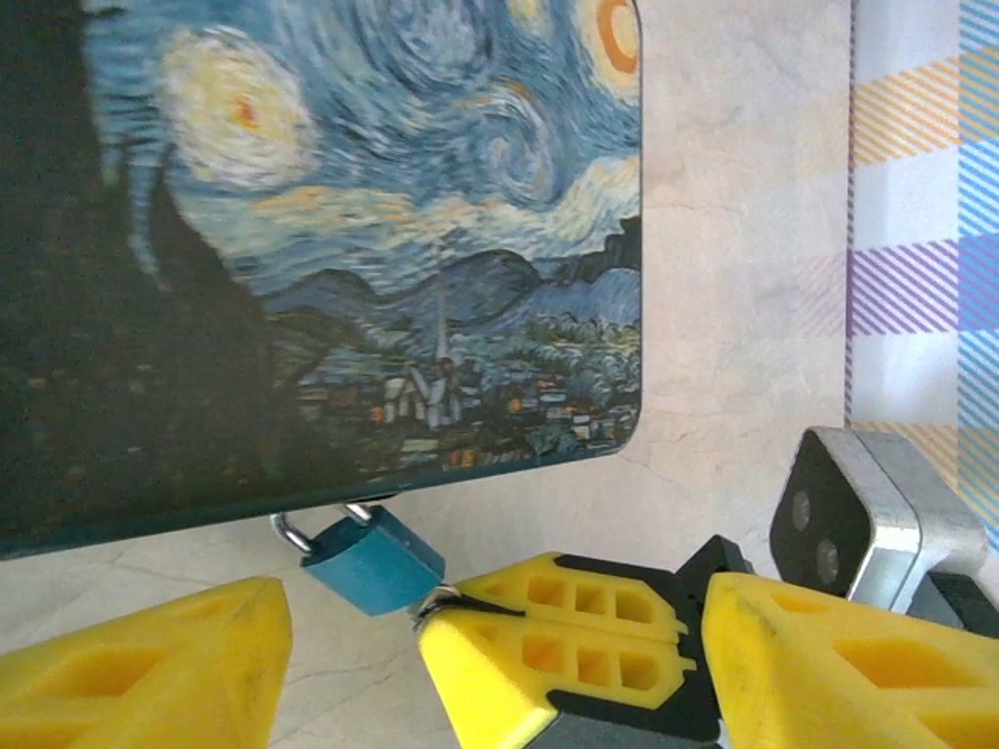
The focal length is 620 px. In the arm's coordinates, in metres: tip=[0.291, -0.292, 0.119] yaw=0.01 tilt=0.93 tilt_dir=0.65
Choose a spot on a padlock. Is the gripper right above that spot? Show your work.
Padlock: at (366, 557)
Going straight down, the gripper lands at: (215, 523)
Error right in the image ≈ 0.013 m
Error up in the image ≈ -0.003 m
Image right, in the arm's axes = (cos(yaw), sin(yaw)) = (cos(0.01), sin(0.01)) = (1.000, 0.010)
Image up, in the arm's axes = (-sin(yaw), cos(yaw)) = (-0.010, 1.000)
Move = error right × image right + error up × image up = 0.013 × (1.000, 0.010) + (-0.003) × (-0.010, 1.000) = (0.013, -0.003) m
Target = tip + move = (0.291, -0.292) + (0.013, -0.003) = (0.304, -0.295) m
Length of the move = √(0.013² + (-0.003)²) = 0.013 m
Lined up (within 0.02 m)? 0.013 < 0.02, so yes
